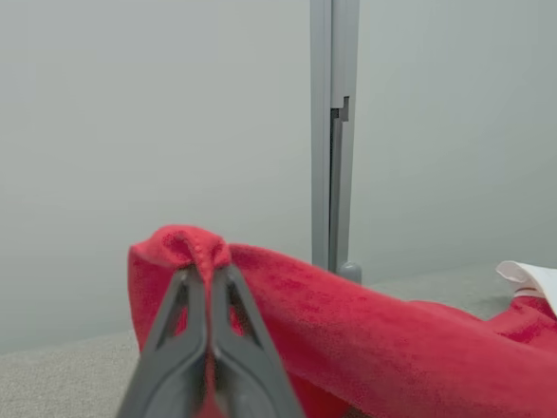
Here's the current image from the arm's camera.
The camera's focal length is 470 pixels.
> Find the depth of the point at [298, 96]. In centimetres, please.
66.3 centimetres
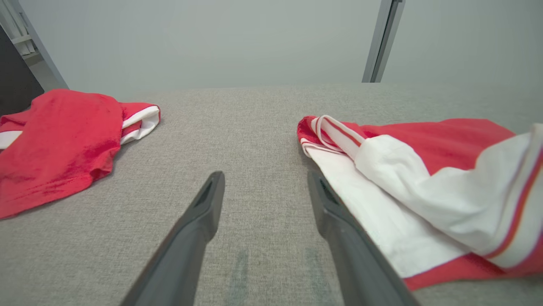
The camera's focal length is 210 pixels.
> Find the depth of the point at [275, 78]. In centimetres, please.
66.0 centimetres
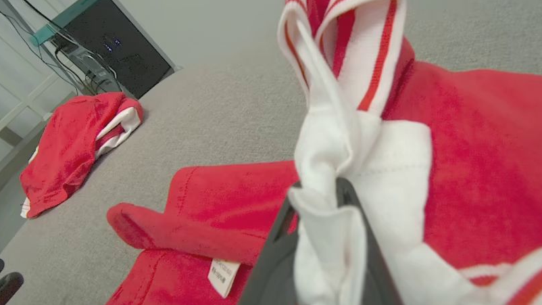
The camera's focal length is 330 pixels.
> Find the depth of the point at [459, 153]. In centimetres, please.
13.1 centimetres
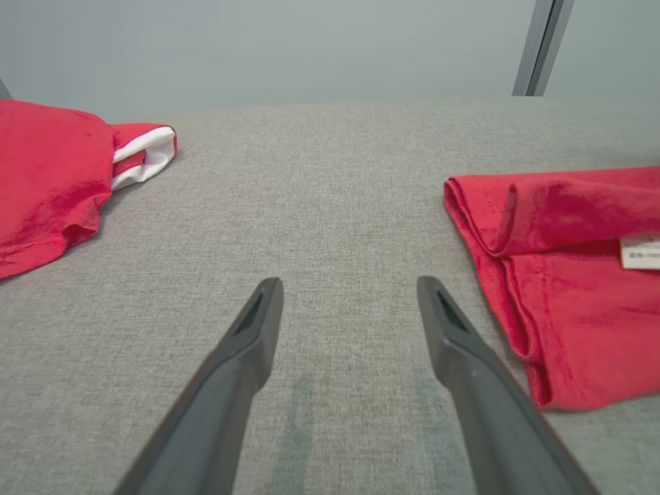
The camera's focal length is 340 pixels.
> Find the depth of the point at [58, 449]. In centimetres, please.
13.0 centimetres
